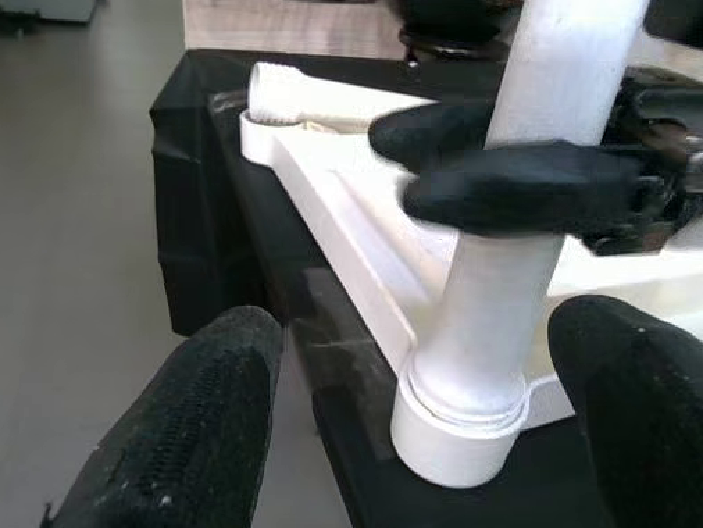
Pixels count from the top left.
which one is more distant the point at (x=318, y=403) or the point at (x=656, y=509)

The point at (x=318, y=403).

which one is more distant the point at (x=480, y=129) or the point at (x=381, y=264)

The point at (x=381, y=264).

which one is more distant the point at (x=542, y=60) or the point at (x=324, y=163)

The point at (x=324, y=163).

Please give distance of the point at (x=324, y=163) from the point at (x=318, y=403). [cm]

Approximately 22.5 cm.

